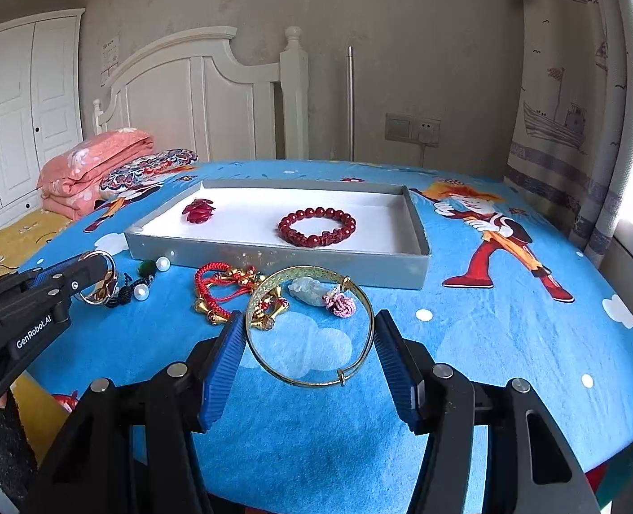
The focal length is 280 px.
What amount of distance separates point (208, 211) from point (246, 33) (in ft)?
3.003

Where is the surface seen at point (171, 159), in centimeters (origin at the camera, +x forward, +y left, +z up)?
(76.6, 46.5, 31.1)

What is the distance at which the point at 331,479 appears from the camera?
9.5cm

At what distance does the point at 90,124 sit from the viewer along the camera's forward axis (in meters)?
1.369

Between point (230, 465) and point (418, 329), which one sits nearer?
point (230, 465)

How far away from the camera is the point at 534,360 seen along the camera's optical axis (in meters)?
0.137

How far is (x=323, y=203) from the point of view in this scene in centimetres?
35.2

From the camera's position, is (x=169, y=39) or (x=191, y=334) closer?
(x=191, y=334)

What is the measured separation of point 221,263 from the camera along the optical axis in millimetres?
219

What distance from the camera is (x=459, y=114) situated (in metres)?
0.689

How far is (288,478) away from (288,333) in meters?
0.097

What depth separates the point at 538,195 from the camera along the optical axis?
0.429 metres

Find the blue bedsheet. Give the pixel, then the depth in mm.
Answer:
(487, 356), 149 mm

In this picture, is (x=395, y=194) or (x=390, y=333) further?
(x=395, y=194)

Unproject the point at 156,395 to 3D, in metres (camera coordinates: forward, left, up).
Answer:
(0.058, 0.042, -0.037)

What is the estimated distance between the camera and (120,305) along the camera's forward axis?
19.4cm

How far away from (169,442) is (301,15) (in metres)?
1.079

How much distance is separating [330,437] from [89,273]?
0.578 ft
